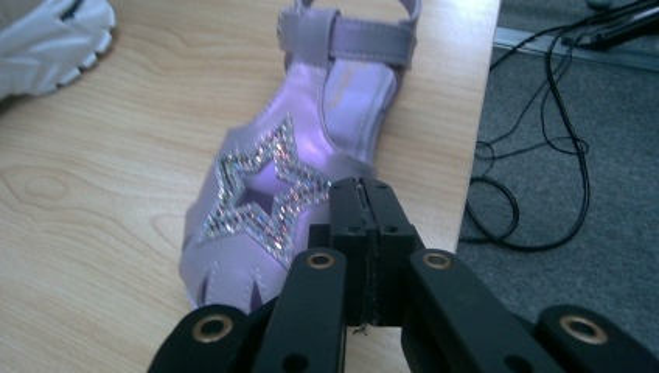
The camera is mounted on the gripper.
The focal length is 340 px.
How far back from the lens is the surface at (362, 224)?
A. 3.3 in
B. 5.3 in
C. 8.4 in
A. 3.3 in
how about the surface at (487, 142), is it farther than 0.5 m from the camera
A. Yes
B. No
A. Yes
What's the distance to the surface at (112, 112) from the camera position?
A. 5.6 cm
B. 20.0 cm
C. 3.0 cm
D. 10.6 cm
B. 20.0 cm
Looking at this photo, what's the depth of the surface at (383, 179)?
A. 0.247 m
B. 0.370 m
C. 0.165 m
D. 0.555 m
C. 0.165 m
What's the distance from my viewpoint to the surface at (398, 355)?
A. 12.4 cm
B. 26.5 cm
A. 12.4 cm
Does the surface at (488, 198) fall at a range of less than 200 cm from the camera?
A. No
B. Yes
B. Yes
